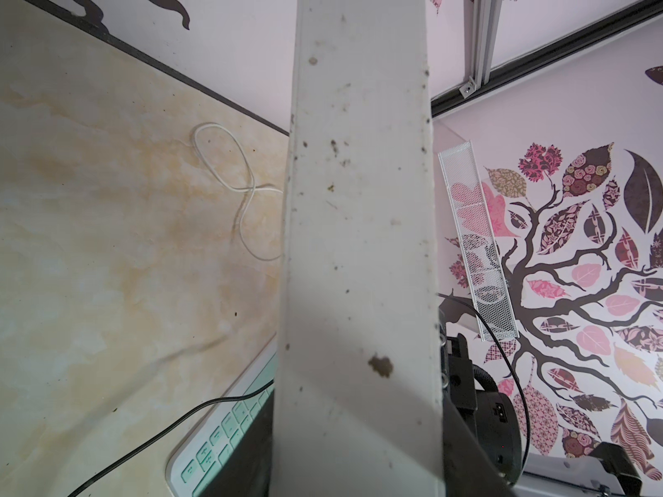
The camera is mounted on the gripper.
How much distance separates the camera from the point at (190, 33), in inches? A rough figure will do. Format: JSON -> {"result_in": 14}
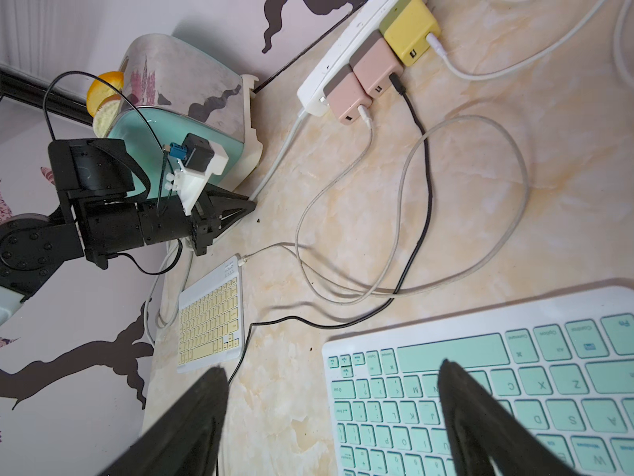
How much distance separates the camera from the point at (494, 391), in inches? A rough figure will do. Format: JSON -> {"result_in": 7}
